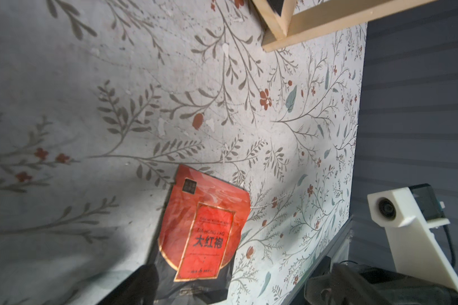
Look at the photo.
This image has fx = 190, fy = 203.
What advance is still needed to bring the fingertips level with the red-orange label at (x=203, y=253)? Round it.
0.04 meters.
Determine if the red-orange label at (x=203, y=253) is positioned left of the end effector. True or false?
True.
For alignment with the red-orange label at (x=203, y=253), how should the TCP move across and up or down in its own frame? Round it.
Left 0.03 meters and down 0.03 meters.
